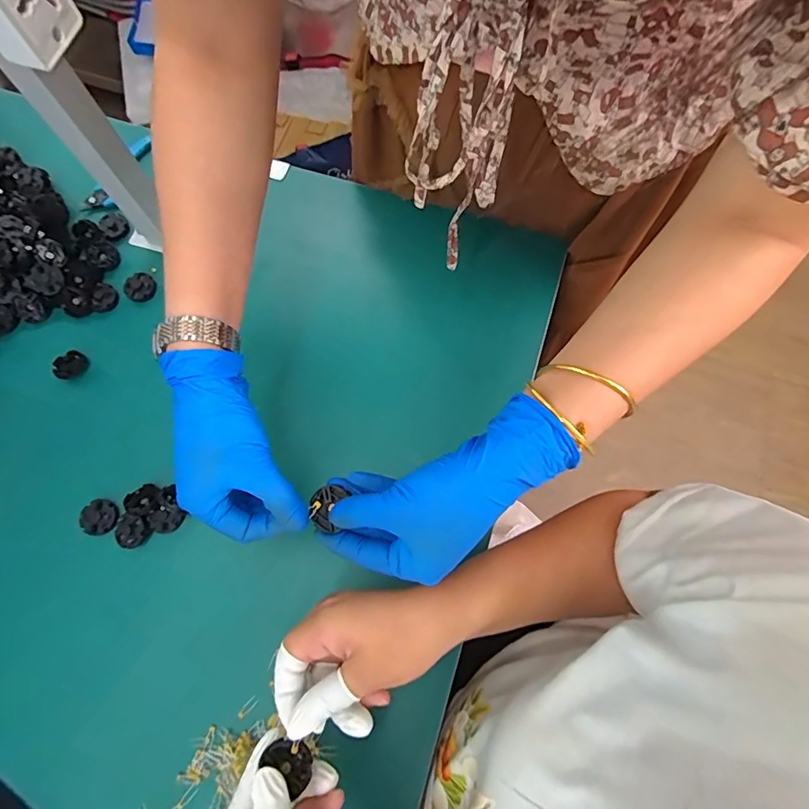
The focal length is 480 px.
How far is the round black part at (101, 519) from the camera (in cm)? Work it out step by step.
Endpoints: (78, 516), (119, 516)
Physical span ~ 3.8 cm
Span in the image = 119 - 78 = 41 px
Distance = focal length * physical span / span in the image = 480 * 3.8 / 41 = 44.5 cm
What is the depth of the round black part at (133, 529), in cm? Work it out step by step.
Endpoints: (114, 531), (152, 531)
Physical span ~ 3.4 cm
Span in the image = 152 - 114 = 38 px
Distance = focal length * physical span / span in the image = 480 * 3.4 / 38 = 42.9 cm
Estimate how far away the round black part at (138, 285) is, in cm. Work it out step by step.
Endpoints: (123, 287), (157, 287)
Physical span ~ 3.6 cm
Span in the image = 157 - 123 = 34 px
Distance = focal length * physical span / span in the image = 480 * 3.6 / 34 = 50.8 cm
